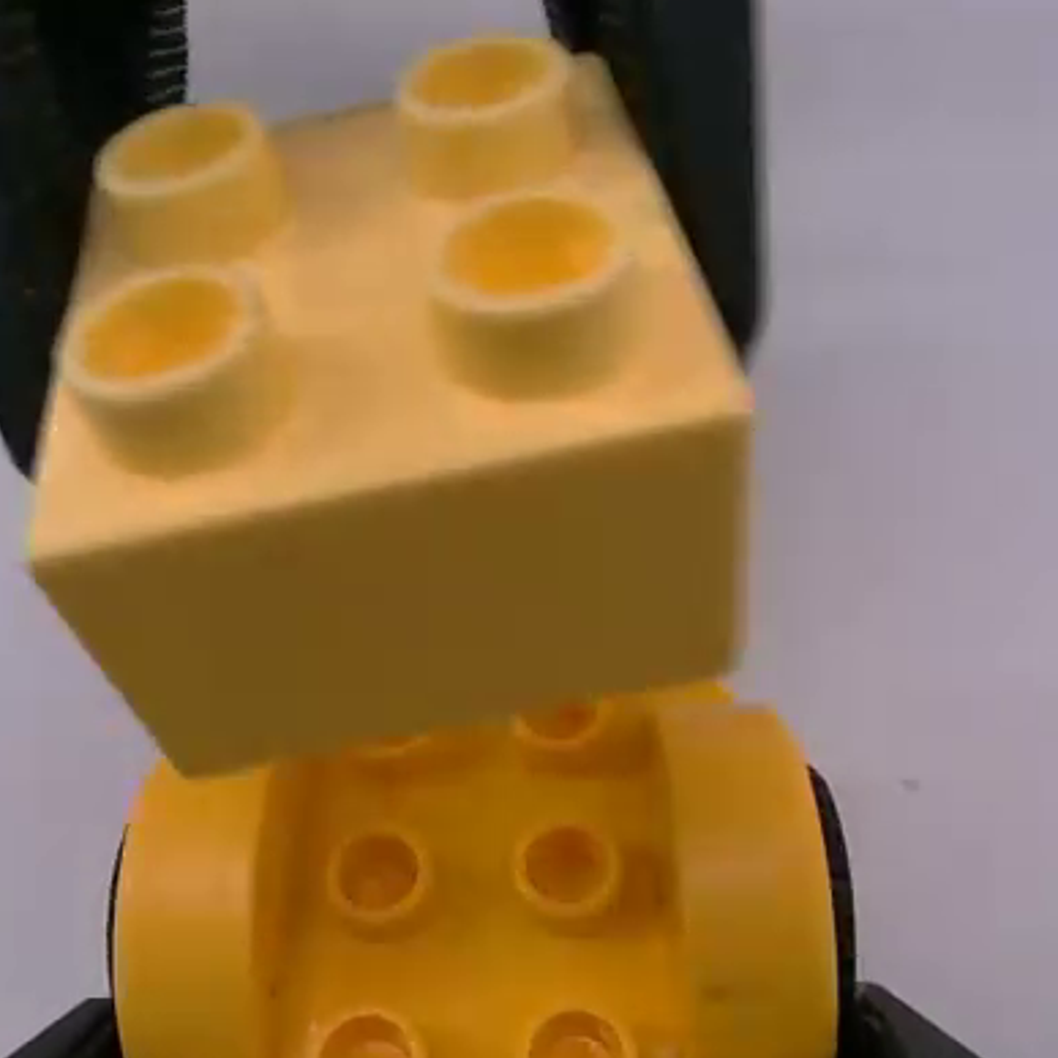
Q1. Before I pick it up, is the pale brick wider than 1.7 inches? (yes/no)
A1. no

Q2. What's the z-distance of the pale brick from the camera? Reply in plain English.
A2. From the viewpoint of this photo, the pale brick is 1.9 inches away.

